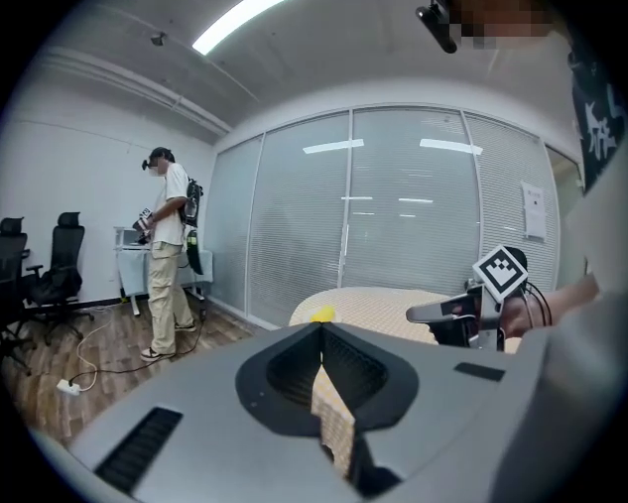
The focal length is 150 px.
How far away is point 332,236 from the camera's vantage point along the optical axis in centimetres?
125.7

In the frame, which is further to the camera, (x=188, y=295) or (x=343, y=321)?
(x=188, y=295)

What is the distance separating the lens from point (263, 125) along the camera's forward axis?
159.0cm

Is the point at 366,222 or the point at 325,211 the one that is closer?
the point at 366,222

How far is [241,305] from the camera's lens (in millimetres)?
1714

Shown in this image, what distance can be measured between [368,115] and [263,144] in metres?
1.253

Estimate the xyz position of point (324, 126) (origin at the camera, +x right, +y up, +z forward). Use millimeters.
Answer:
(108, 1279, 1265)

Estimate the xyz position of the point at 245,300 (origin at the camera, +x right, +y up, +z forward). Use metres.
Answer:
(-0.816, -0.582, 1.658)

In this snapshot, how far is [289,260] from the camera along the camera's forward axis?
4.691ft

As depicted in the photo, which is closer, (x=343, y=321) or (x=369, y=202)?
(x=343, y=321)

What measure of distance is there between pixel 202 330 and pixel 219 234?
1.241 meters

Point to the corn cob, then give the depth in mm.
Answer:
[320, 315], 440 mm

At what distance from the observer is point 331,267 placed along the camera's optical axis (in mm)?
1262

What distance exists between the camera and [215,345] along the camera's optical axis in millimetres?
1111

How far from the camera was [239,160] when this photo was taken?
175.4cm

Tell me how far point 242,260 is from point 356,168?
1557mm

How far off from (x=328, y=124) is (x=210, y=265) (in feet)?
7.596

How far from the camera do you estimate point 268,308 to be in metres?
1.549
